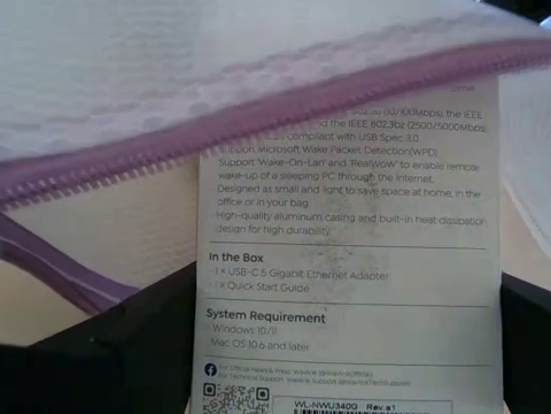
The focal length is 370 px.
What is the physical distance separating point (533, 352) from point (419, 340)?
0.023 metres

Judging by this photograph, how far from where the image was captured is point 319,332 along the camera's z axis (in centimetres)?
8.9

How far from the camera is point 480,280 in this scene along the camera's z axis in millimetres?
84

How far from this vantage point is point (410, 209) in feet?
0.297

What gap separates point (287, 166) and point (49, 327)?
0.313 feet

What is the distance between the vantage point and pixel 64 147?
0.246ft

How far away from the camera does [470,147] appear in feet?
0.300

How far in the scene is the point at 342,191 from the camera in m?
0.092

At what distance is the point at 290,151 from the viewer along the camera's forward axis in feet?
0.309

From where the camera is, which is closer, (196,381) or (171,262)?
(196,381)

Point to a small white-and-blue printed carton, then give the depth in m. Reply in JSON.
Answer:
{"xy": [349, 230], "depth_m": 0.091}

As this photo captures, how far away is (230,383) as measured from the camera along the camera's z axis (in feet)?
0.286

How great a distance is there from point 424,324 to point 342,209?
0.034m

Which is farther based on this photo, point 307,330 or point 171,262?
point 171,262

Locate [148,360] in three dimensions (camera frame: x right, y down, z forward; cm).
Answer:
(-2.5, 3.0, 7.4)

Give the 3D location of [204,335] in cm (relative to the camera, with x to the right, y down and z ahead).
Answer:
(-1.7, 3.0, 8.9)
